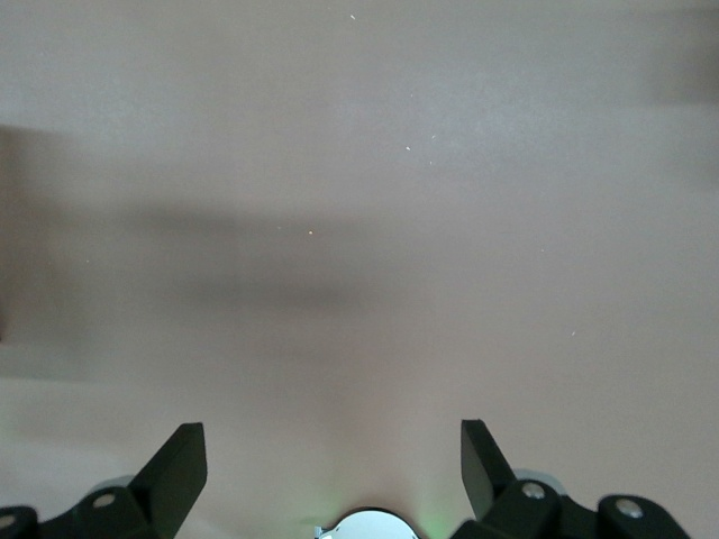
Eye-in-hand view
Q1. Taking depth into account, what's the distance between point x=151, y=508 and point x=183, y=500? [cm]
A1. 2.0cm

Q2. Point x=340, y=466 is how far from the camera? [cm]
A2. 69.2cm

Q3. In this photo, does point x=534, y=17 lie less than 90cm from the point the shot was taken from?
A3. yes

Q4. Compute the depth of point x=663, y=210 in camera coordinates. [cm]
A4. 55.2cm

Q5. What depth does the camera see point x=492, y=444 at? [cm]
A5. 12.6cm

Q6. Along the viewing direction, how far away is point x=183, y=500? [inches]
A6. 5.2in

